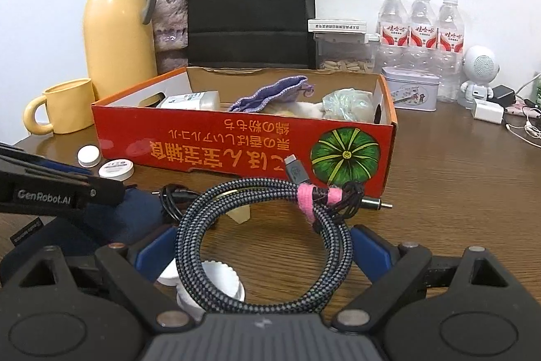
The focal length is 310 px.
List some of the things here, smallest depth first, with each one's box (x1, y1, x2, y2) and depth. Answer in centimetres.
white bottle cap: [176, 261, 245, 321], 16.7 cm
white bottle cap: [158, 259, 180, 287], 16.9 cm
red cardboard box: [92, 67, 397, 197], 25.0 cm
purple cloth: [228, 76, 313, 113], 28.6 cm
white bottle cap: [99, 159, 134, 181], 30.0 cm
white bottle cap: [78, 145, 101, 168], 32.6 cm
yellow mug: [23, 78, 95, 135], 42.6 cm
white power adapter: [471, 99, 504, 124], 43.5 cm

